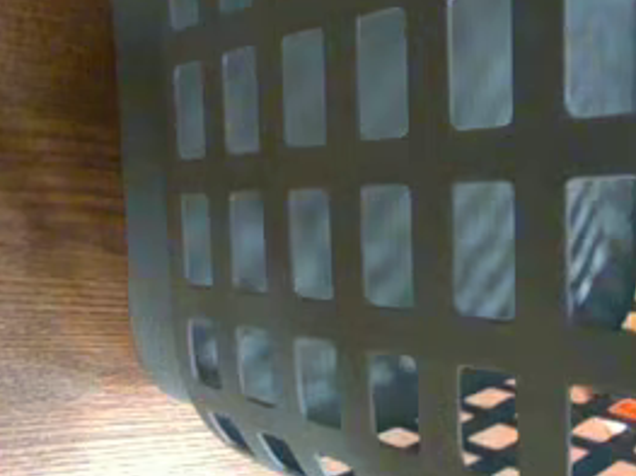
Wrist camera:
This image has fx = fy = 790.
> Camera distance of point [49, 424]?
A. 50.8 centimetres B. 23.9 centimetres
B
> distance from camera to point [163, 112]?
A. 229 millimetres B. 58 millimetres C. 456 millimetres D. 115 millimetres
A
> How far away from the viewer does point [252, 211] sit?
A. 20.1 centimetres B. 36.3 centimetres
A
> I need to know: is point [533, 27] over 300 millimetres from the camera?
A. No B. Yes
A
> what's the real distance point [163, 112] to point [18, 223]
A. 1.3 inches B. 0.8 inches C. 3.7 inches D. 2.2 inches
D
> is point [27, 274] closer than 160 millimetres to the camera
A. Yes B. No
B
